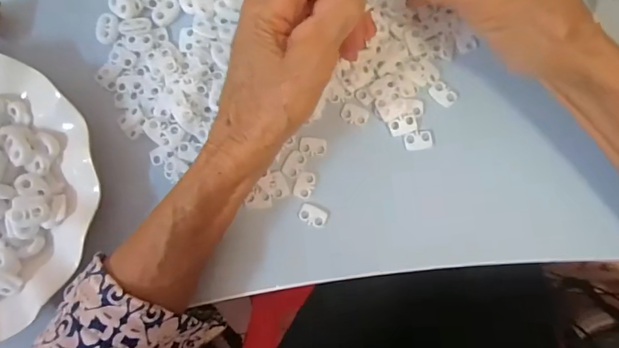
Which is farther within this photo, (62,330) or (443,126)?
(443,126)

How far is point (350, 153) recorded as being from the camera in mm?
300

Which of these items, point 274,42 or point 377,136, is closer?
point 274,42

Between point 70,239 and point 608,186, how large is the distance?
1.126 ft

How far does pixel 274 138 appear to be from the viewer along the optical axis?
0.226 metres

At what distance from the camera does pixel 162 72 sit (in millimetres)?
298

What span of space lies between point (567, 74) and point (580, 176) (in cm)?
8.6

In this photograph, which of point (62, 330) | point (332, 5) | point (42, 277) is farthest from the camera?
point (42, 277)

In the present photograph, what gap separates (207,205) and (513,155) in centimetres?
19.9

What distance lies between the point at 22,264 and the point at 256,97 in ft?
0.631

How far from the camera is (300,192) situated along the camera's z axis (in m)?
0.297

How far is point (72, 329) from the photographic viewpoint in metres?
0.244

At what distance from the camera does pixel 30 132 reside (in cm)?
28.7

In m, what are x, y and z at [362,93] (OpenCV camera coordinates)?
(0.036, -0.056, 0.300)

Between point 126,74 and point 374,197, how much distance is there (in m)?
0.191

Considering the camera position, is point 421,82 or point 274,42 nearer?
point 274,42

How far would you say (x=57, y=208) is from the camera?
278 millimetres

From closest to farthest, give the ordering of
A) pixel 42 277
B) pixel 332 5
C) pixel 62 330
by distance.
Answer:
pixel 332 5 < pixel 62 330 < pixel 42 277

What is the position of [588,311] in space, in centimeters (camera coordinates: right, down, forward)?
(41.4, 20.4, 68.5)

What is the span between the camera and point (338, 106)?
30.1 centimetres

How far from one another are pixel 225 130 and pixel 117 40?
5.48 inches

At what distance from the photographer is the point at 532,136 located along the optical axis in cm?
29.1

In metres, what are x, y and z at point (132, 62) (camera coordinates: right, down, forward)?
(-0.124, -0.078, 0.302)
